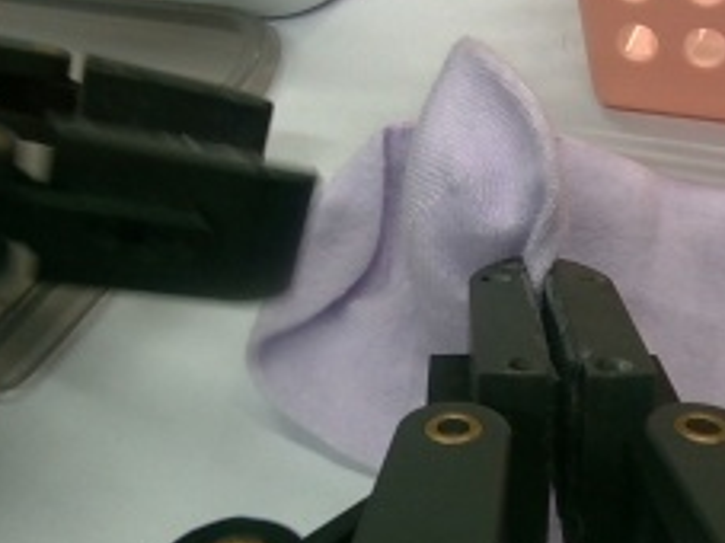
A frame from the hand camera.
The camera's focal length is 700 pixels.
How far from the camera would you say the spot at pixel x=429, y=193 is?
Approximately 11.2 cm.
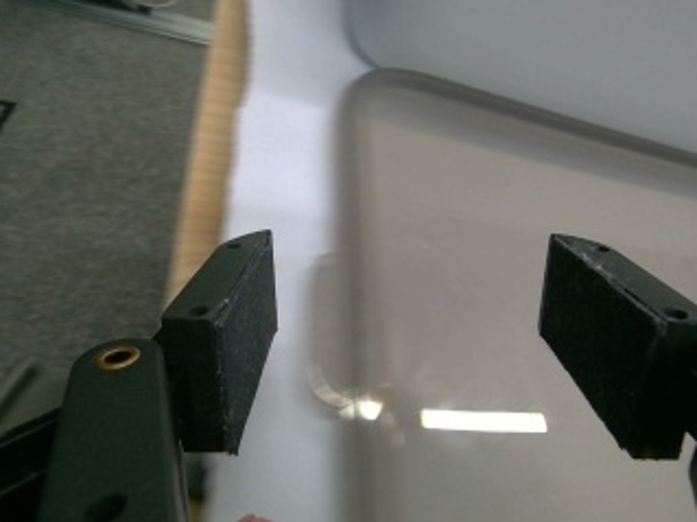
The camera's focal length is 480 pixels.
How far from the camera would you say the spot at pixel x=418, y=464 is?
Approximately 12.3 cm.
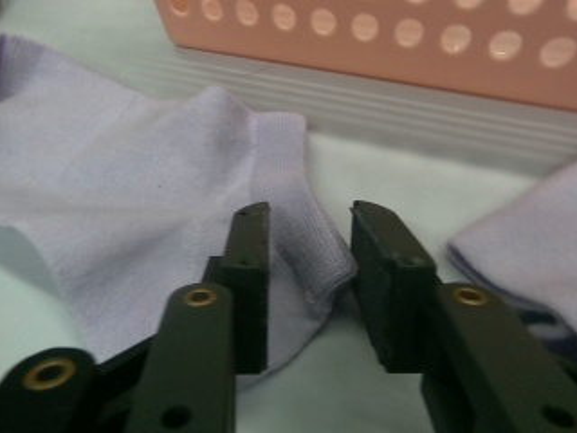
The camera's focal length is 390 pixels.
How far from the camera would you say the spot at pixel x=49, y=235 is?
Approximately 9.5 cm.
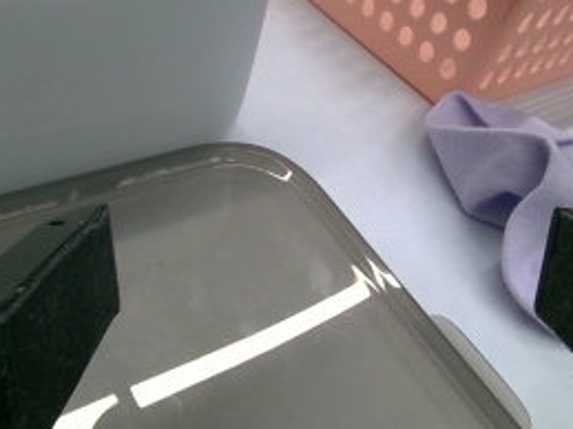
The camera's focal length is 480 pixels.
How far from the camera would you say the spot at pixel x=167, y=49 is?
Approximately 14.5 cm.
